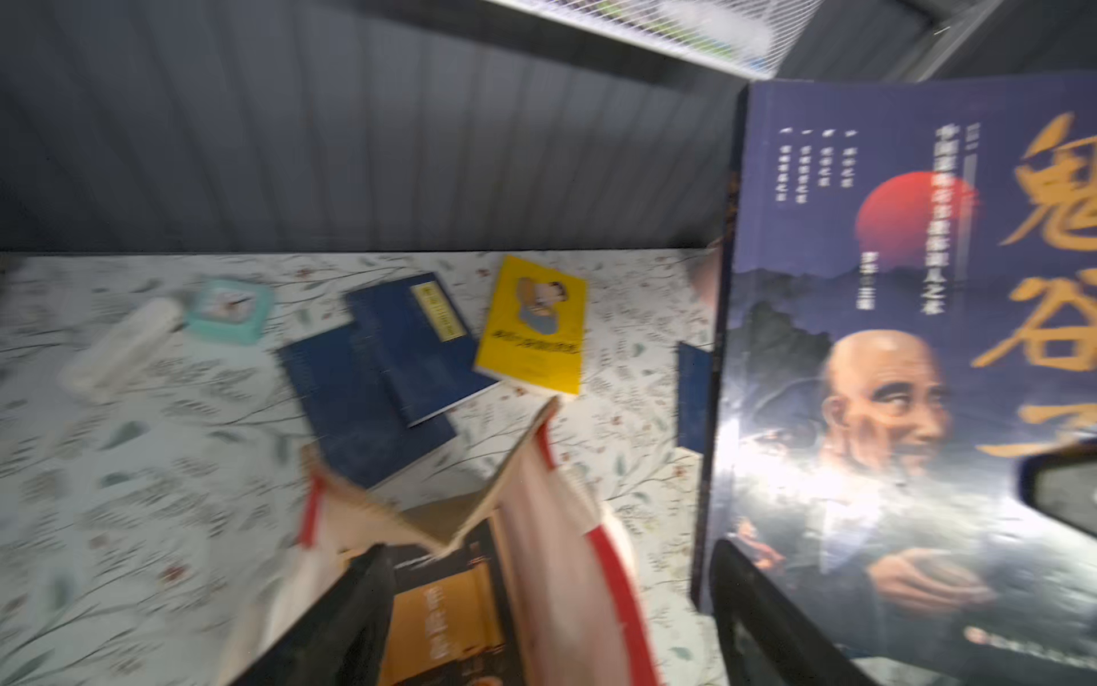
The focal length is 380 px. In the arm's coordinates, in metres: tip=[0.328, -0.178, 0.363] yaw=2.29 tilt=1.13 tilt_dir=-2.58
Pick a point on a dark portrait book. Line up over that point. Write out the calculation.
Dark portrait book: pixel (420, 341)
Going straight down, the gripper lands at: (438, 621)
Gap right in the image ~ -0.064 m
Gap up in the image ~ 0.276 m
Image right, in the arm's axes = (cos(yaw), sin(yaw)) = (cos(2.29), sin(2.29)) = (-0.659, 0.752)
Image up, in the arm's axes = (-sin(yaw), cos(yaw)) = (-0.752, -0.659)
Move = gap right * image right + gap up * image up = -0.064 * (-0.659, 0.752) + 0.276 * (-0.752, -0.659) = (-0.165, -0.230) m
New position = tip + move = (0.328, -0.178) + (-0.165, -0.230) = (0.163, -0.408) m
Distance to move = sqrt((-0.165)**2 + (-0.230)**2) = 0.283 m
Lined up already (within 0.02 m)? 0.283 >= 0.02, so no
